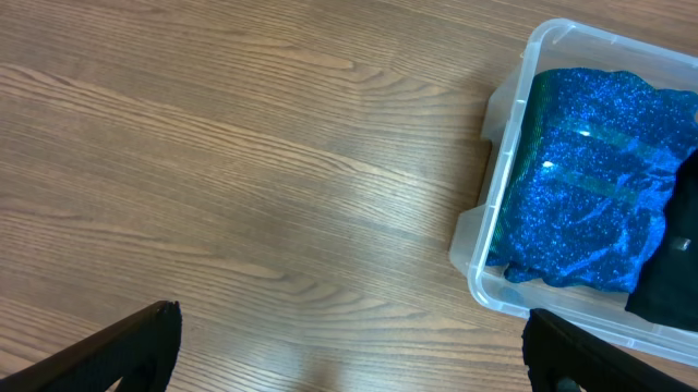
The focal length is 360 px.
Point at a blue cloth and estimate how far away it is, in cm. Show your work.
Location: (609, 129)
Edges: (571, 284), (626, 72)
Size in pixels = √((626 − 571)² + (284 − 72)²) = 219 px
Physical size ≈ 20.6 cm
Depth = focal length × physical size / size in pixels = 360 × 20.6 / 219 = 33.9 cm
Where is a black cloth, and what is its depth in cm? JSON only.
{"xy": [662, 299], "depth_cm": 34.6}
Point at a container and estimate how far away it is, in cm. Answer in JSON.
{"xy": [568, 45], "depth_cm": 33.8}
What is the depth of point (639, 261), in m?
0.346
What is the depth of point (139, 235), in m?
0.446
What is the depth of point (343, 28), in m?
0.463
